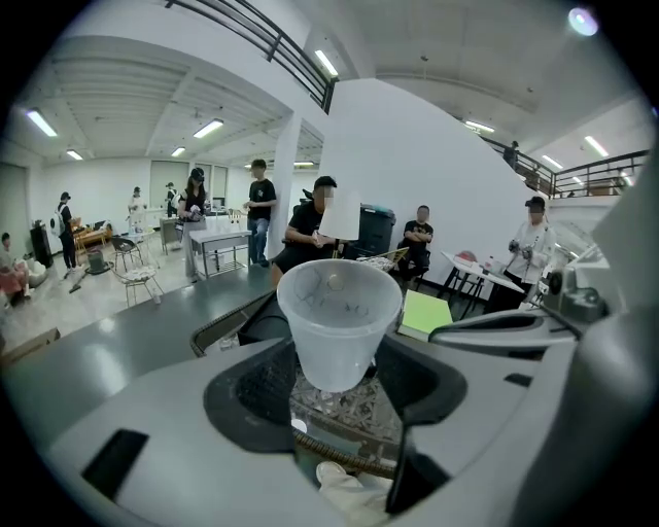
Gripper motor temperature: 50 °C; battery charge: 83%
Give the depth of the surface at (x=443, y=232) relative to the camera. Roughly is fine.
2.1 m

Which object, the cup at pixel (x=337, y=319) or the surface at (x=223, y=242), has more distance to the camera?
the surface at (x=223, y=242)

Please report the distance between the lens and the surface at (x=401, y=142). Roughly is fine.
2.0 m

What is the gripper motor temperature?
50 °C

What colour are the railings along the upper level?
Black

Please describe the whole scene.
A gripper is in front of a large indoor room with white walls, ceiling lights and an upper level. A translucent cup sits between its jaws, above a dark table. Several people are standing or sitting around the room among tables and chairs.

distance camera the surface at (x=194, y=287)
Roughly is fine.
1.4 m

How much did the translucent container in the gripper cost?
The photo can't show what the container cost, so I can't tell.

